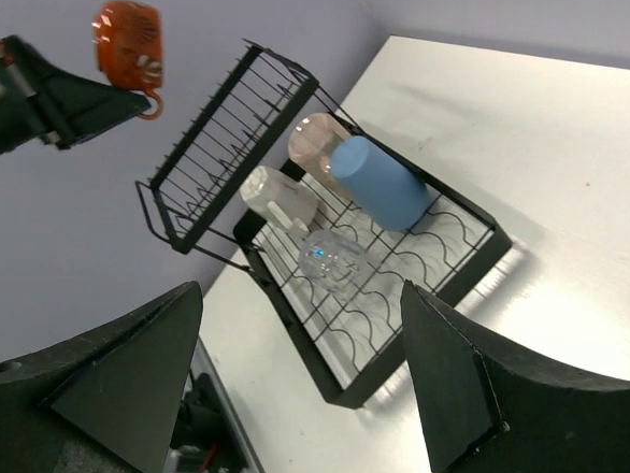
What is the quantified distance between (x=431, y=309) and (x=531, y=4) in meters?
0.55

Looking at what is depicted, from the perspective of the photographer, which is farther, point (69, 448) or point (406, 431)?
point (406, 431)

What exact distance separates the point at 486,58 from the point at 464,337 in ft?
2.17

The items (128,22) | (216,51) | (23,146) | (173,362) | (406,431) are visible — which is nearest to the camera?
(173,362)

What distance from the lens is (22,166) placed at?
662 mm

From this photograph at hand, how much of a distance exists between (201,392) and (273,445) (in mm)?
196

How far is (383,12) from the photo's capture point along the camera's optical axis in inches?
31.71

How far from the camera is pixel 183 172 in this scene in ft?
2.69

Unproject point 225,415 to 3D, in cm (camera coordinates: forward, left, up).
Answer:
(68.4, 14.6, -29.2)

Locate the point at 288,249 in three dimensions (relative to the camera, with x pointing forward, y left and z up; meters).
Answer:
(0.753, 0.047, -0.024)

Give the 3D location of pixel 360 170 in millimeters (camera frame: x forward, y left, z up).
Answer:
(499, -54, 78)

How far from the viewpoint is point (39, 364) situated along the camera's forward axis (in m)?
0.08

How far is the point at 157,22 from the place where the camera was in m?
0.40

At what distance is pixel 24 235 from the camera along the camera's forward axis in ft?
2.32

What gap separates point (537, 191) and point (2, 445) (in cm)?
54.9

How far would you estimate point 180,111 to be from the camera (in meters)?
0.74

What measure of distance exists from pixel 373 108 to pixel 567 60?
316 millimetres

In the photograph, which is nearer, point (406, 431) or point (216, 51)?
point (406, 431)

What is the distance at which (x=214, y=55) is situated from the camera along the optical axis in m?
0.73

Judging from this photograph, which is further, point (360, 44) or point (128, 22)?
point (360, 44)

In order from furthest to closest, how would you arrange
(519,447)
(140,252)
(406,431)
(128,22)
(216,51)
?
(140,252), (216,51), (406,431), (128,22), (519,447)

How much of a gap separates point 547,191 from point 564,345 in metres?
0.18

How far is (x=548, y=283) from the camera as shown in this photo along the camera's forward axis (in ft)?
1.49
